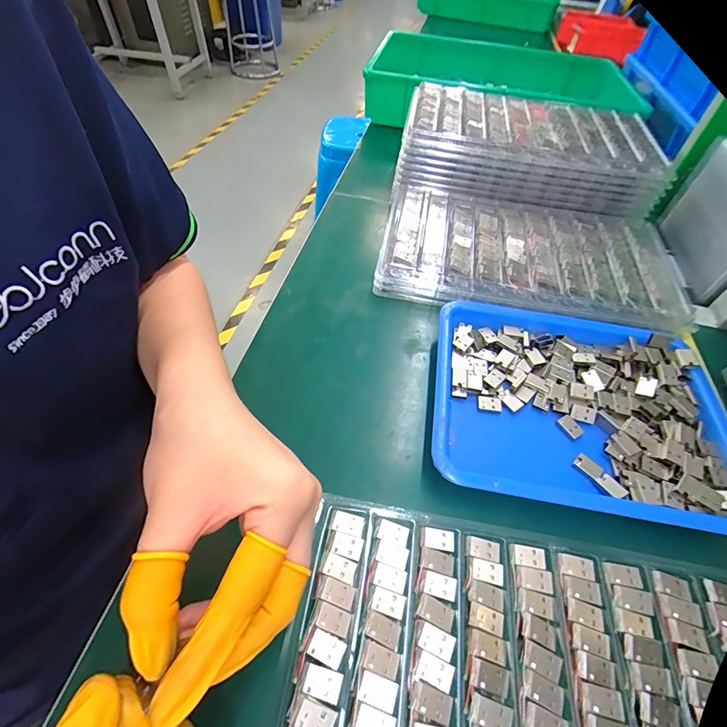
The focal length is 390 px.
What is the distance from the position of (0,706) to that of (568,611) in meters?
0.413

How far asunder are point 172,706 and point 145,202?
26.1 centimetres

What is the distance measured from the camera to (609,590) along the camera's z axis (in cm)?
22.8

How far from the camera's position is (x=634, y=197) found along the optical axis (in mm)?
436

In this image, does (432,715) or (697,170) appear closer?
(432,715)

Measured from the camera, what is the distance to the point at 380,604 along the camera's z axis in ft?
0.708

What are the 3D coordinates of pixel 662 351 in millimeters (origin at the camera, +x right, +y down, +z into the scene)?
(251, -10, 326)

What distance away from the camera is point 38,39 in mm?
158

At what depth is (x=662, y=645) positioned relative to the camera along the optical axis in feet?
0.694

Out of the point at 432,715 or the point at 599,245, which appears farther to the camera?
the point at 599,245

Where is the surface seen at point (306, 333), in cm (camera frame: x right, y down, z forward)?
(-5.2, -2.7, 35.3)

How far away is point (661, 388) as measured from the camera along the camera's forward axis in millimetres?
308

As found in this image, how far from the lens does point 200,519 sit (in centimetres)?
15.3

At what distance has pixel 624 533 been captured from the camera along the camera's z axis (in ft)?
0.798

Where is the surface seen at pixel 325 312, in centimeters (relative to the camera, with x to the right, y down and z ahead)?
(-3.6, -4.9, 37.2)

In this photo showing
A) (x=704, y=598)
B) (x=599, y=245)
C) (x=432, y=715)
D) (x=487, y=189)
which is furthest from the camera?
(x=487, y=189)

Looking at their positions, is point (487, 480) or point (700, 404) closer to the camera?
point (487, 480)

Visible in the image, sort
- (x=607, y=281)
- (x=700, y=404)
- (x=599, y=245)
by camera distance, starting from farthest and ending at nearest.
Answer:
(x=599, y=245)
(x=607, y=281)
(x=700, y=404)

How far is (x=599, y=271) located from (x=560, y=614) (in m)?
0.313

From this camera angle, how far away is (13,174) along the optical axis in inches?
6.41

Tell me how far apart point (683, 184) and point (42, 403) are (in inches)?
26.48

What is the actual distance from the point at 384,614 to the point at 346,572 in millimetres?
30

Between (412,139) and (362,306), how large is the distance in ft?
0.727
